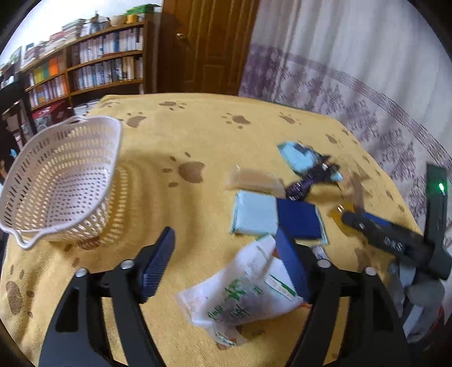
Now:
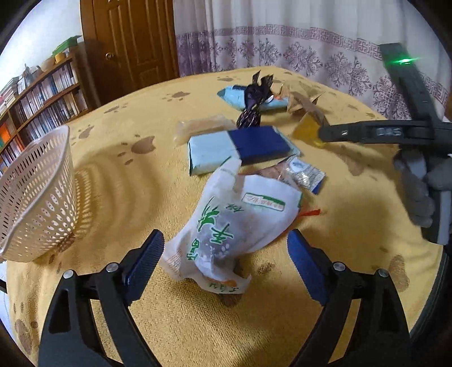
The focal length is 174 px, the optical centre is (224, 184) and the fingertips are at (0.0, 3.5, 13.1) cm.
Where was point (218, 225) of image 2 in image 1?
[241, 303]
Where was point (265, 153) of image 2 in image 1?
[299, 236]
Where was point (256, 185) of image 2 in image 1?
[280, 271]
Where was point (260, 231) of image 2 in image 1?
[271, 314]
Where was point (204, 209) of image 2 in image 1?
[233, 282]
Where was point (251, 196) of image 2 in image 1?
[272, 279]
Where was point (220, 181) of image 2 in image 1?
[254, 259]
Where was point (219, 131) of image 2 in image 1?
[268, 194]
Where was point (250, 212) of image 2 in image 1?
[268, 296]
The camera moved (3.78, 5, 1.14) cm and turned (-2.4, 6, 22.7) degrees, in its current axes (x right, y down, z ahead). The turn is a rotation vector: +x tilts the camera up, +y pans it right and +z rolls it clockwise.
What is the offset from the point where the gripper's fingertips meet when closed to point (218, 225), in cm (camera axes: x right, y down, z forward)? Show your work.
Same point in image 1: (241, 303)
Lens distortion: too large to triangulate
Estimated depth ≈ 10.3 cm
Right of the camera = (x - centre x) * depth / focal length = (218 - 224) * 10.3 / 174 = -0.4 cm
Down from the camera = (y - centre y) * depth / focal length = (225 - 184) * 10.3 / 174 = 2.4 cm
From the fingertips = (right, down, depth) - fingertips = (-0.4, 2.4, 10.3) - (0.0, 3.5, 13.1) = (-0.4, -1.1, -2.8) cm
If I closed now, would that point be between the fingertips? maybe
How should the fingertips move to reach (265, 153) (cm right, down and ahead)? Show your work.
Same point in image 1: (299, 236)
Lens distortion: noticeable, but triangulation still works here
With the camera's turn undone = (299, 236) rotated by (2.4, -6, -22.7) degrees = (290, 199)
Disparity in y = 199 - 153 = 46 px
Pixels from centre = 199 - 184 = 15 px
Depth = (focal length * move down - pixels from centre * move ahead) / disparity = (174 * 5 - 15 * 1.14) / 46 = (870 - 17.1) / 46 = 852.9 / 46 = 18.5 cm
Right of the camera ≈ 4.5 cm
Down from the camera ≈ -3.4 cm
From the fingertips = (right, down, depth) - fingertips = (4.5, -3.4, 18.5) - (0.0, 3.5, 13.1) = (4.5, -6.9, 5.4) cm
If I closed now, would that point be between the fingertips? no
